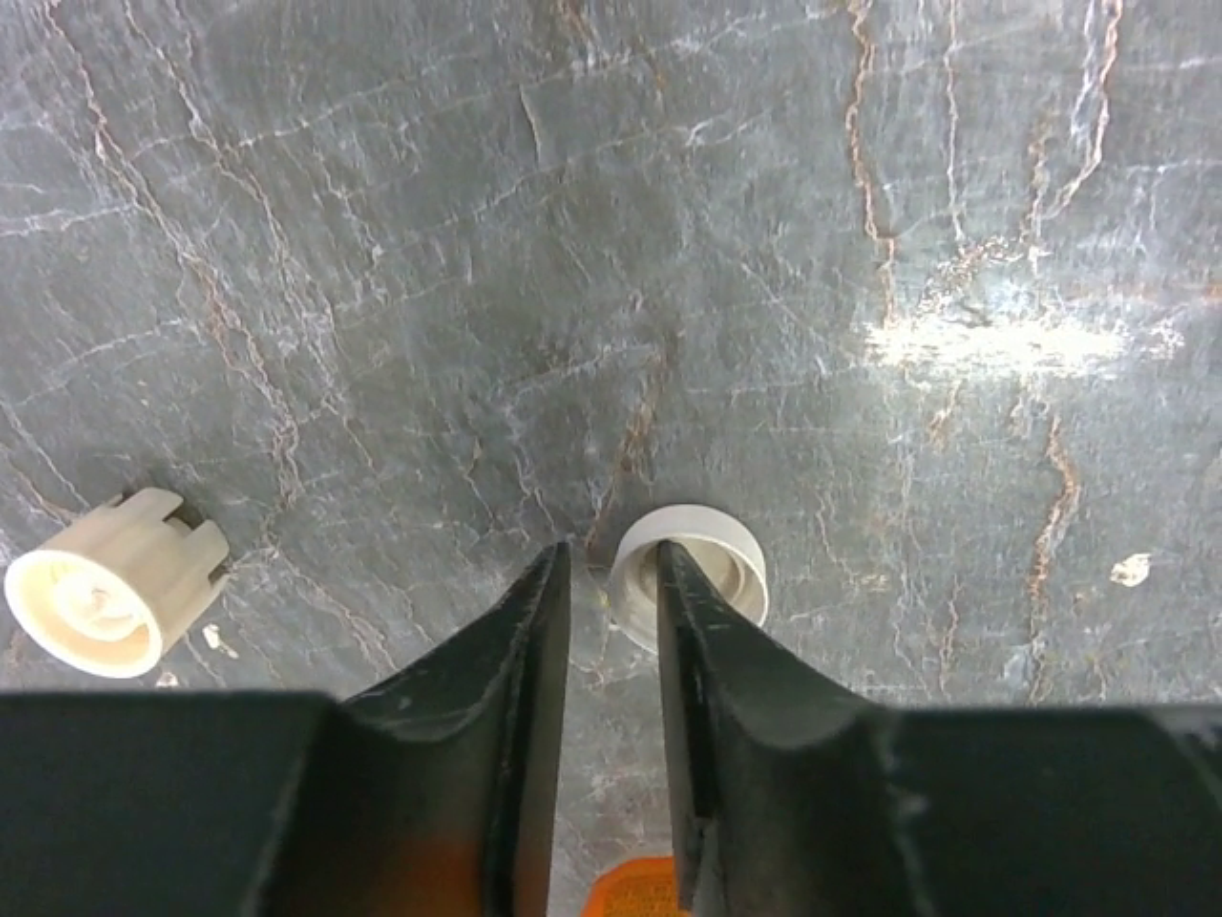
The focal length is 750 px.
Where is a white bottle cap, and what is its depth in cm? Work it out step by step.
Position in the image: (117, 587)
Opposite edges: (48, 652), (172, 518)
Size in the image = sqrt((172 - 48)^2 + (652 - 518)^2) = 183 px
Actual size ≈ 3.7 cm
Distance from the camera = focal length * actual size / size in the image = 750 * 3.7 / 183 = 15.2 cm
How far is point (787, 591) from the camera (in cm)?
15.2
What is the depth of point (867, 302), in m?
0.122
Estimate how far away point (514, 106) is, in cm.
11.5
